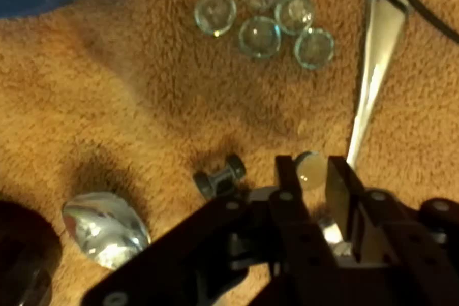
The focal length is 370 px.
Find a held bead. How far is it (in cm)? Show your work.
Location: (313, 171)
Opposite edges: (308, 151), (316, 188)
Apparent size = √((316 − 308)² + (188 − 151)²) = 38 px
True size ≈ 2.1 cm
Distance from the camera = focal length × true size / apparent size = 370 × 2.1 / 38 = 20.4 cm
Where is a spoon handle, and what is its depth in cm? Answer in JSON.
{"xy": [377, 54], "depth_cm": 17.7}
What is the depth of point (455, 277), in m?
0.082
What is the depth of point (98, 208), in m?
0.174
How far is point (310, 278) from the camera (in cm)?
8.1
